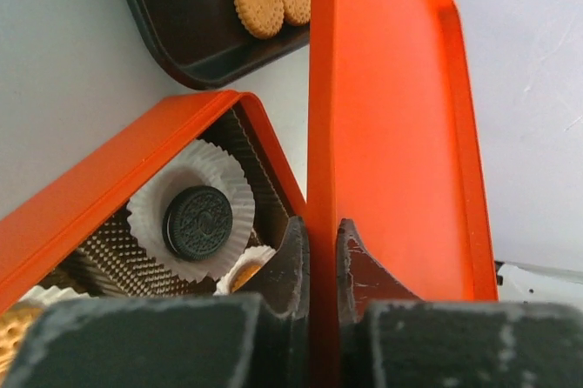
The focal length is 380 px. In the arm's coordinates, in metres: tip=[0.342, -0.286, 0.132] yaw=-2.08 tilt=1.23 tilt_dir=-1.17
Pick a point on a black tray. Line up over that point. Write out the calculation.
Black tray: pixel (207, 52)
Spot straight below the gripper: (153, 209)
Offset right in the image ≈ 0.046 m
Offset up in the image ≈ 0.098 m
Image right, in the arm's axes = (cos(yaw), sin(yaw)) = (cos(-2.08), sin(-2.08)) = (-0.487, -0.873)
Image up, in the arm's axes = (-sin(yaw), cos(yaw)) = (0.873, -0.487)
Move = offset right × image right + offset up × image up = 0.046 × (-0.487, -0.873) + 0.098 × (0.873, -0.487) = (0.063, -0.088) m
New position = tip + move = (0.342, -0.286) + (0.063, -0.088) = (0.405, -0.374) m
Distance to move = √(0.063² + (-0.088)²) = 0.108 m
Lined up already (within 0.02 m)? 0.108 ≥ 0.02, so no
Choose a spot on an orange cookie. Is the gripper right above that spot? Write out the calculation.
Orange cookie: pixel (258, 0)
Spot straight below the gripper: (153, 209)
Offset right in the image ≈ 0.085 m
Offset up in the image ≈ 0.144 m
Image right, in the arm's axes = (cos(yaw), sin(yaw)) = (cos(-2.08), sin(-2.08)) = (-0.487, -0.873)
Image up, in the arm's axes = (-sin(yaw), cos(yaw)) = (0.873, -0.487)
Move = offset right × image right + offset up × image up = 0.085 × (-0.487, -0.873) + 0.144 × (0.873, -0.487) = (0.084, -0.144) m
New position = tip + move = (0.342, -0.286) + (0.084, -0.144) = (0.426, -0.430) m
Distance to move = √(0.084² + (-0.144)²) = 0.167 m
Lined up (within 0.02 m)? 0.167 ≥ 0.02, so no
